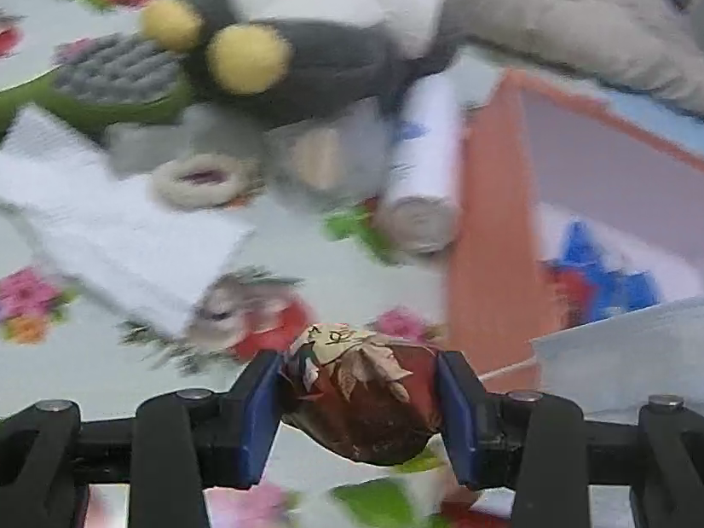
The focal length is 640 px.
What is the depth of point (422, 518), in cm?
34.1
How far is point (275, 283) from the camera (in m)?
0.431
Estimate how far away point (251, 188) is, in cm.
48.8
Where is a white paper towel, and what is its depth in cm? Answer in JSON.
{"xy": [416, 215], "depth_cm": 48.2}
